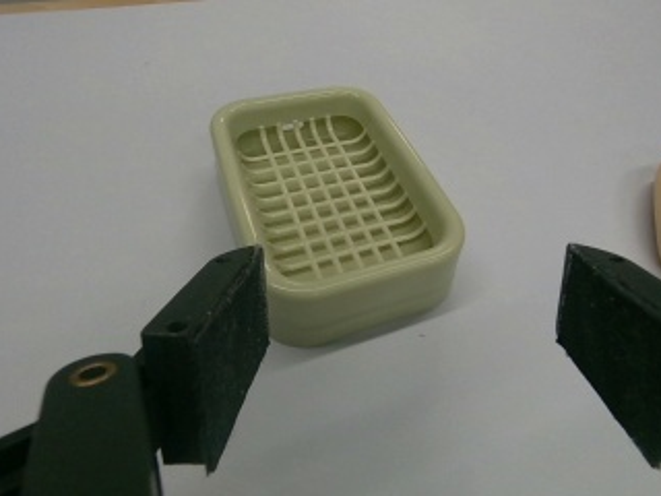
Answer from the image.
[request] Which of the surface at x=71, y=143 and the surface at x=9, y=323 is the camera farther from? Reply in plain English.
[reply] From the camera's viewpoint, the farther of the surface at x=71, y=143 and the surface at x=9, y=323 is the surface at x=71, y=143.
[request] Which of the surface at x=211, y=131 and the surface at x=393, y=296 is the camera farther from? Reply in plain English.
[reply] From the camera's viewpoint, the farther of the surface at x=211, y=131 and the surface at x=393, y=296 is the surface at x=211, y=131.
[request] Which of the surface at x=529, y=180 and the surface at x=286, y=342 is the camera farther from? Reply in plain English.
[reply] From the camera's viewpoint, the farther of the surface at x=529, y=180 and the surface at x=286, y=342 is the surface at x=529, y=180.
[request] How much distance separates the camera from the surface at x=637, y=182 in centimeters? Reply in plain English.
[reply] The surface at x=637, y=182 appears at a camera distance of 23.9 centimetres.
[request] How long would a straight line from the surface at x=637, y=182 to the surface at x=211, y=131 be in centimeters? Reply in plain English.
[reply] The distance of the surface at x=637, y=182 from the surface at x=211, y=131 is about 23.0 centimetres.
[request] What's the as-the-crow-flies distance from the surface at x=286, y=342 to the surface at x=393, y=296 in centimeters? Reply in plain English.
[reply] In the real scene, the surface at x=286, y=342 and the surface at x=393, y=296 are separated by 4.4 centimetres, point to point.
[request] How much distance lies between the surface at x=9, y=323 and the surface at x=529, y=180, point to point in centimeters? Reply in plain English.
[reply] The Euclidean distance from the surface at x=9, y=323 to the surface at x=529, y=180 measures 24.7 centimetres.
